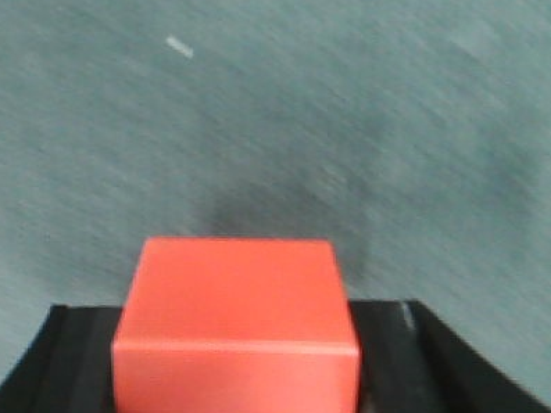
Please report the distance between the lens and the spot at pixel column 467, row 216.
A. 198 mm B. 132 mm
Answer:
B
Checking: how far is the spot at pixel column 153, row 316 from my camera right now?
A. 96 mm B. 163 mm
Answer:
A
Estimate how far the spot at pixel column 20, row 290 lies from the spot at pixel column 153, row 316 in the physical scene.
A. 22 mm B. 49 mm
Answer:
B
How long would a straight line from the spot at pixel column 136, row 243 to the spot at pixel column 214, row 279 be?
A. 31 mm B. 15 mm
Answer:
A
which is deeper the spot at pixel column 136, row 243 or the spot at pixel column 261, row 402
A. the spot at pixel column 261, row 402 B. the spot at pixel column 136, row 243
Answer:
B
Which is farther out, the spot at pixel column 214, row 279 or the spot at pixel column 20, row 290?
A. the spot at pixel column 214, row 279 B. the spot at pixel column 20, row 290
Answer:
B
